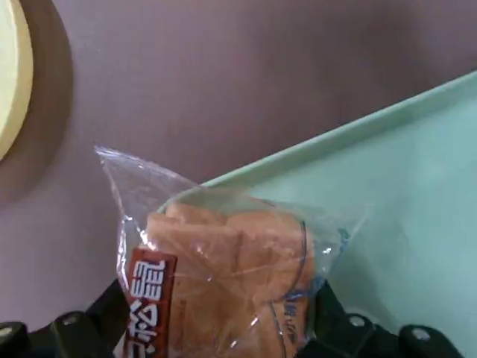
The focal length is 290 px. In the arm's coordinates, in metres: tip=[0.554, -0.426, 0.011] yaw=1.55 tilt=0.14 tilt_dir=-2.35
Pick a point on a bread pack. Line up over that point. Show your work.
Bread pack: pixel (223, 277)
Where the gripper would land: (224, 276)
Gap right in the image: about 0.007 m
Gap up in the image: about 0.014 m
Image right, in the arm's axes = (cos(yaw), sin(yaw)) = (cos(1.55), sin(1.55)) = (0.021, 1.000)
Image up, in the arm's axes = (-sin(yaw), cos(yaw)) = (-1.000, 0.021)
Move = gap right * image right + gap up * image up = 0.007 * (0.021, 1.000) + 0.014 * (-1.000, 0.021) = (-0.014, 0.007) m
Goal = tip + move = (0.554, -0.426) + (-0.014, 0.007) = (0.540, -0.419) m
Length of the move = sqrt((-0.014)^2 + 0.007^2) = 0.016 m
Lined up already (within 0.02 m)? 0.016 < 0.02, so yes
